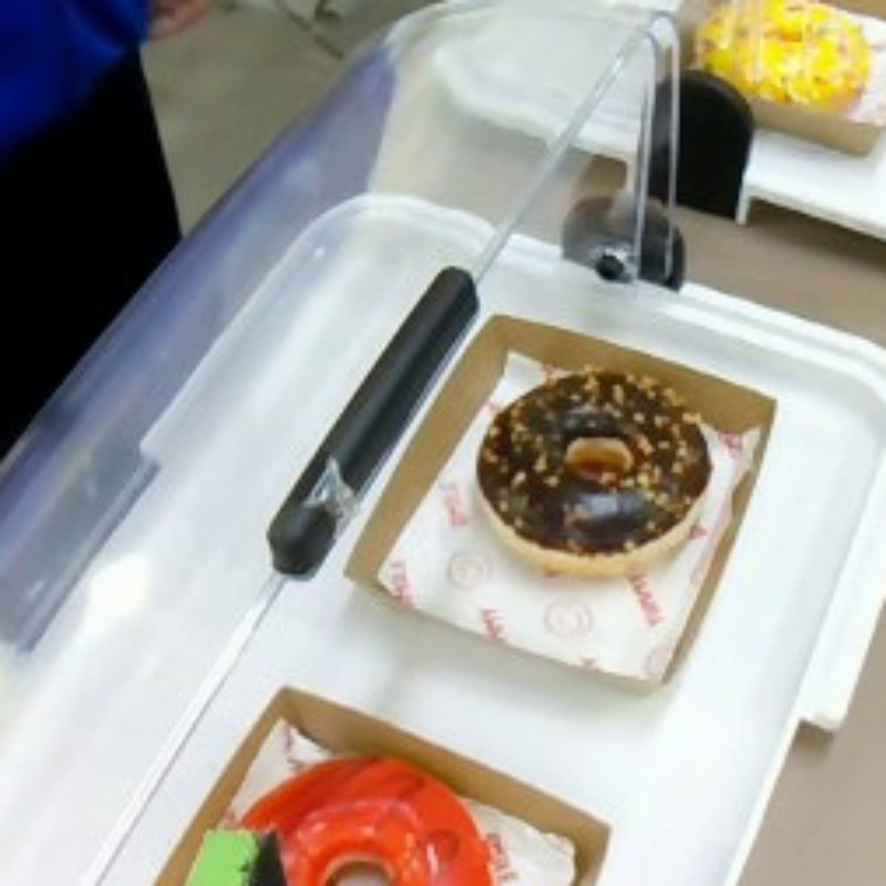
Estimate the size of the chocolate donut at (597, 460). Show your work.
Actual size ≈ 9.2 cm
Edge pixels: (478, 472), (709, 472)
Size in the image = 709 - 478 = 231 px
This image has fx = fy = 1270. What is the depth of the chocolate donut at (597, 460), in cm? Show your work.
Distance from the camera = focal length * actual size / size in the image = 1270 * 9.2 / 231 = 50.6 cm
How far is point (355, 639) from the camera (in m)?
0.490
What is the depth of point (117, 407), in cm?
50.1
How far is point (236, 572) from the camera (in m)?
0.507
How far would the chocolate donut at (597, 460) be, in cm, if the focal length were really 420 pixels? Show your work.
Distance from the camera = focal length * actual size / size in the image = 420 * 9.2 / 231 = 16.7 cm
